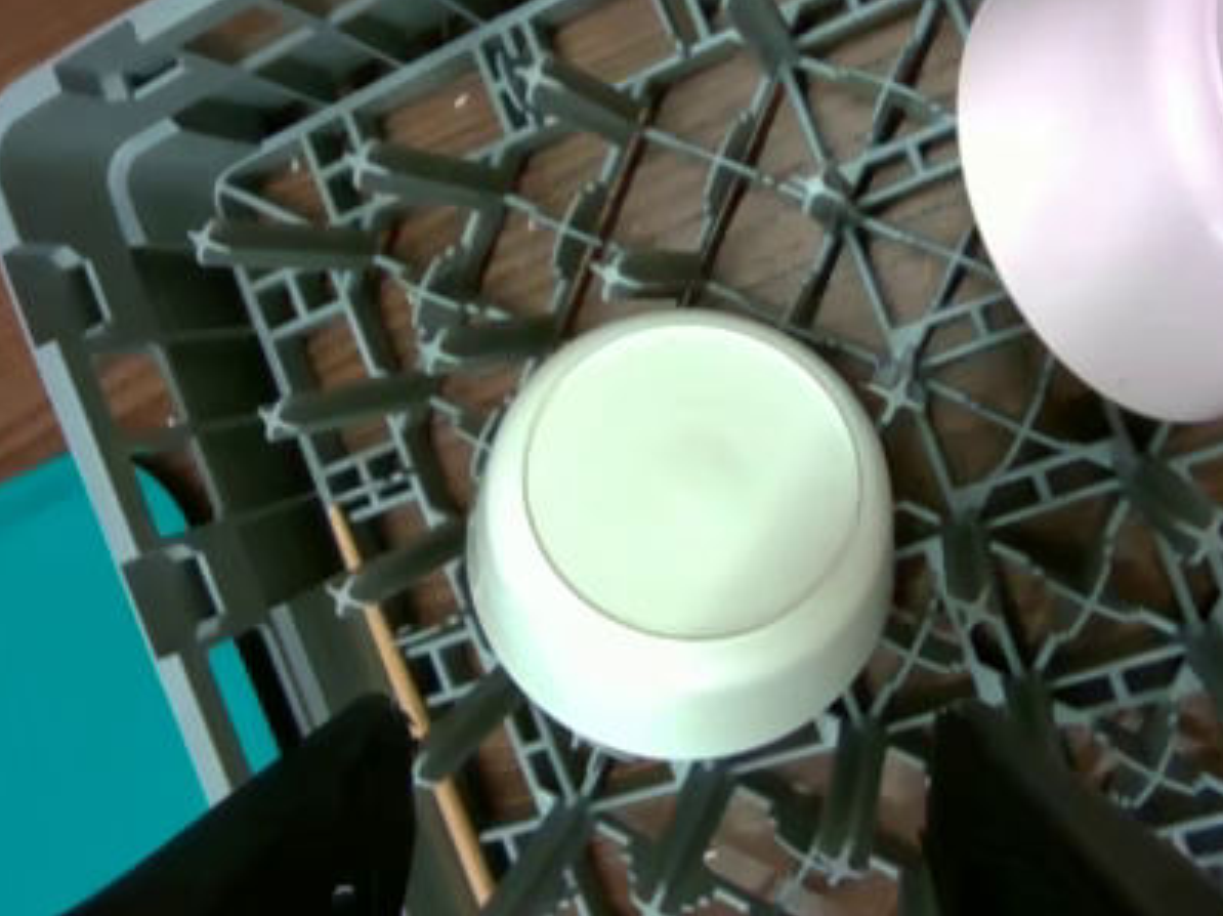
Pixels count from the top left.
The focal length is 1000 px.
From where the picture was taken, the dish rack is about 24.8 centimeters away.
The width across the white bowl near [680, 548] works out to 10.0 centimeters.
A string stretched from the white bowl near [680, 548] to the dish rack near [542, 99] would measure 11.5 centimeters.
